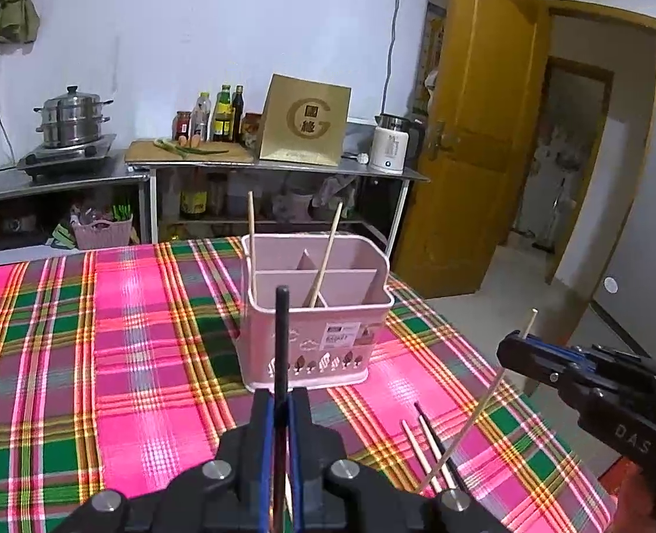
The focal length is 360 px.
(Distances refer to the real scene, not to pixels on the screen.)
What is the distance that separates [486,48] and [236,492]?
1.899 m

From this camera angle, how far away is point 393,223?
157.1 cm

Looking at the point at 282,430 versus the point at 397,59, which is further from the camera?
the point at 397,59

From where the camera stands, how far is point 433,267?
1912 mm

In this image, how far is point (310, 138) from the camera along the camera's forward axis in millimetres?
1224

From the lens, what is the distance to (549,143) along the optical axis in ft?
10.411

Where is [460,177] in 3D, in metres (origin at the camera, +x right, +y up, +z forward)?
(0.673, 0.456, 1.688)

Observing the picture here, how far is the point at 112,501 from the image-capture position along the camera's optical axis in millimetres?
52

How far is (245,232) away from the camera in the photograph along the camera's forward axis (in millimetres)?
1658

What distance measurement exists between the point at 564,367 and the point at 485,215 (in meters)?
1.979

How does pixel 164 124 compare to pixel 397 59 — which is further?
pixel 397 59

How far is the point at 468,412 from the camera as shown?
386 mm

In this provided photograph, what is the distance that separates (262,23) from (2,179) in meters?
1.241

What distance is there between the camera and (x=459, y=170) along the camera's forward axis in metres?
1.661

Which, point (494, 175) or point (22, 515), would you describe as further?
point (494, 175)

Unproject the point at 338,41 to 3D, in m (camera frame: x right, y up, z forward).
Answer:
(0.086, 1.086, 1.480)

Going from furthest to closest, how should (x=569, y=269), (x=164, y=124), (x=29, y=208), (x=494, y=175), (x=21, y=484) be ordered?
(x=569, y=269)
(x=494, y=175)
(x=164, y=124)
(x=29, y=208)
(x=21, y=484)

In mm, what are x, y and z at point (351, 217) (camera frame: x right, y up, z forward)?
(119, 247, 1806)

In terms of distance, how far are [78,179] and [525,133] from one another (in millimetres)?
2179

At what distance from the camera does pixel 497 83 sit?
1.505 metres

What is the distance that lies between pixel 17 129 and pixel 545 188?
4.472 metres

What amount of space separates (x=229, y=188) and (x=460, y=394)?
52.94 inches

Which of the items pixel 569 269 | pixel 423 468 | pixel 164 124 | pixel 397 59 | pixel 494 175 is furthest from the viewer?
pixel 569 269
